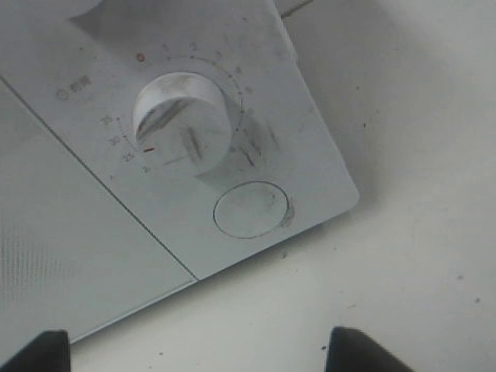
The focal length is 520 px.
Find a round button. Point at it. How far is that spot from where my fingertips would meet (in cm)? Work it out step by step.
Where the fingertips would meet: at (196, 367), depth ~ 12.0 cm
Round button: at (253, 209), depth ~ 24.6 cm
Ahead = object depth - fingertip depth = 24.6 - 12.0 = 12.6 cm
Right of the fingertips ~ 2.7 cm
Down from the fingertips ~ -4.2 cm
Total distance = sqrt(ahead**2 + right**2 + down**2) = sqrt(12.6**2 + 2.7**2 + (-4.2)**2) = 13.6 cm
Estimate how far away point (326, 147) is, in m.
0.226
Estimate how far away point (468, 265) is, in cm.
22.6
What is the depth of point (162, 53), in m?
0.188
